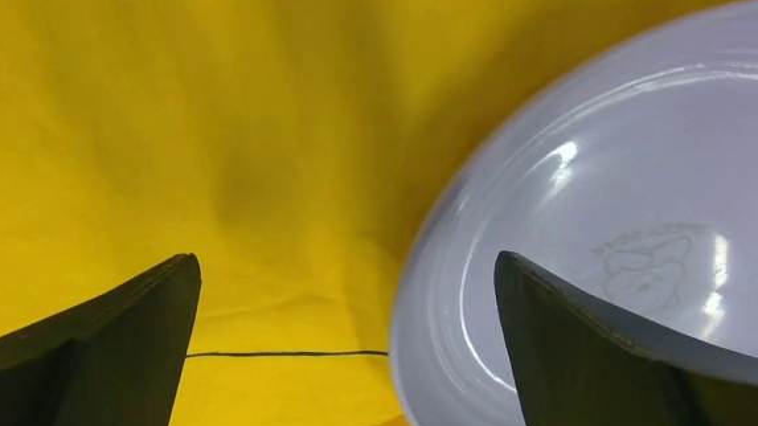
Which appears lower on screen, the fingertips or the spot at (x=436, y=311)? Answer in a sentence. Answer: The spot at (x=436, y=311) is lower in the photo.
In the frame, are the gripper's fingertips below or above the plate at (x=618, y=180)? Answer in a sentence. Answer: In the frame, the gripper's fingertips are below the plate at (x=618, y=180).
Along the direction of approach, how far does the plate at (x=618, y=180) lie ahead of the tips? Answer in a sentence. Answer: Depth-wise, along the approach, the plate at (x=618, y=180) lies in front of the fingers by 3.1 centimetres.
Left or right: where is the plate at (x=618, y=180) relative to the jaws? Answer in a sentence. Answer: For alignment with the plate at (x=618, y=180), the direction of travel is right.
